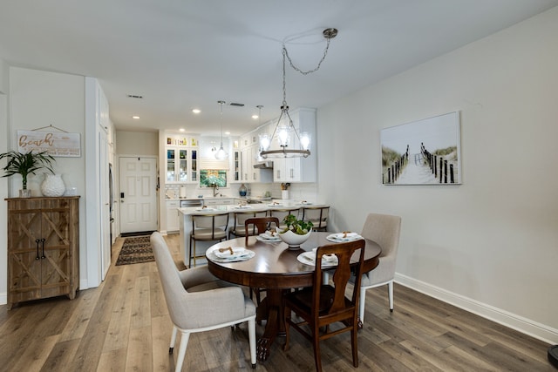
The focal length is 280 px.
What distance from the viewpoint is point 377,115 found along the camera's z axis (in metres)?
3.89

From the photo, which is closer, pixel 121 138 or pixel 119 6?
pixel 119 6

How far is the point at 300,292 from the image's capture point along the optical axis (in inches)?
85.7

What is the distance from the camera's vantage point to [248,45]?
2768 millimetres

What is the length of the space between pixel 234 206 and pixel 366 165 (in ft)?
7.52

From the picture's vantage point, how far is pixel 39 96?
10.9ft

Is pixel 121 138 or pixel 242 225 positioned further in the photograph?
pixel 121 138

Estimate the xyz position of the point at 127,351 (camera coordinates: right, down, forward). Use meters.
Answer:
(-1.19, 1.30, 2.22)

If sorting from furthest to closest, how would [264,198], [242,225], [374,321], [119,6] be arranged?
[264,198] → [242,225] → [374,321] → [119,6]

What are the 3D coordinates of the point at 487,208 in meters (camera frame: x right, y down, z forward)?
(2.00, 0.22, 2.70)

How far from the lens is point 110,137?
522cm

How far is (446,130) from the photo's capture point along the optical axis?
300cm

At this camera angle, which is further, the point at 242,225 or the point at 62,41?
the point at 242,225

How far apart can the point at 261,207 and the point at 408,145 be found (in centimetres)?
237

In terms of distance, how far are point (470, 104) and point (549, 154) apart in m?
0.83

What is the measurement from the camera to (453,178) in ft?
9.63

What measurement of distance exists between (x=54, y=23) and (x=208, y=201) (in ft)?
17.5

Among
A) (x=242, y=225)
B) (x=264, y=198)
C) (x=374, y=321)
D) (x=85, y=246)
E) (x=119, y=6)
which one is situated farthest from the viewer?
(x=264, y=198)

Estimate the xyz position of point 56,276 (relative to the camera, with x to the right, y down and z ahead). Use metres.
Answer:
(-2.52, 1.03, 3.19)

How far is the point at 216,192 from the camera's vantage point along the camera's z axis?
313 inches

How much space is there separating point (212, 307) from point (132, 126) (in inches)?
236

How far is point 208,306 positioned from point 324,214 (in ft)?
10.3

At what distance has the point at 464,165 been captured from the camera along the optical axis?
2863 mm
